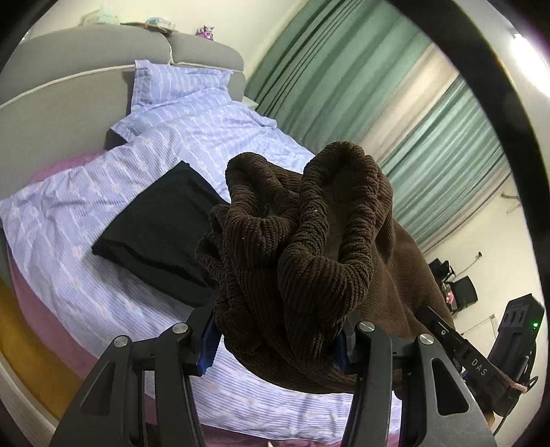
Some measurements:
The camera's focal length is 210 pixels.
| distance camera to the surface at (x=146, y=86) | 52.1cm |
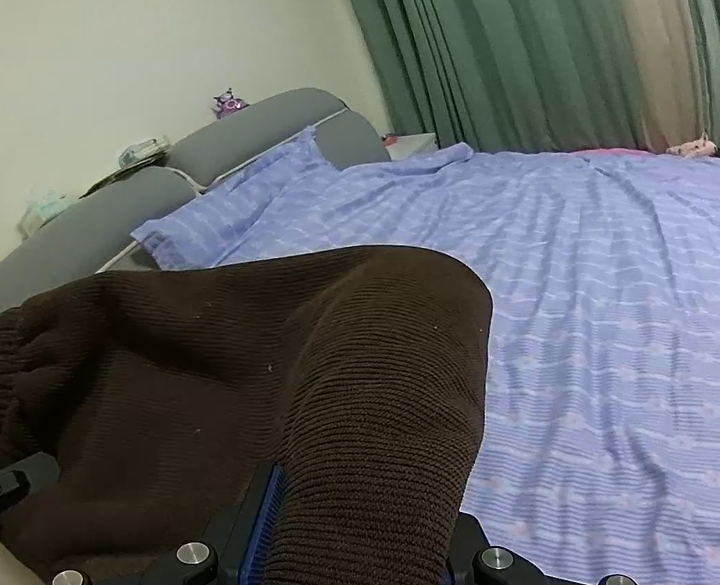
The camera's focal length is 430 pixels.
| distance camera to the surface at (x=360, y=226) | 96.5cm |
